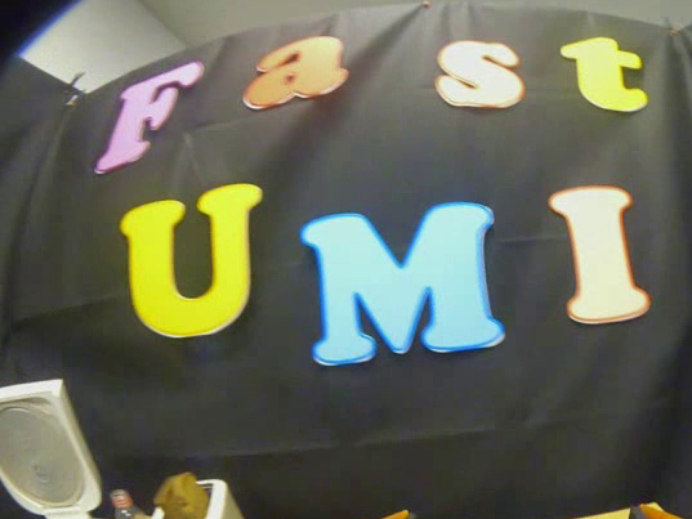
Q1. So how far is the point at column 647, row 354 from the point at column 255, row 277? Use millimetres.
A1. 773

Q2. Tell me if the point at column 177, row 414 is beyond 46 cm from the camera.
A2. yes

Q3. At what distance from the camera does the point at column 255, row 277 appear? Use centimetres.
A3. 79

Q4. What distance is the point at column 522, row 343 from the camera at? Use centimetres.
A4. 68

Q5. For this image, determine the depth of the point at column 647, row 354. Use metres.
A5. 0.60

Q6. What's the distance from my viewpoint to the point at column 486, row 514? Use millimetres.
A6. 609

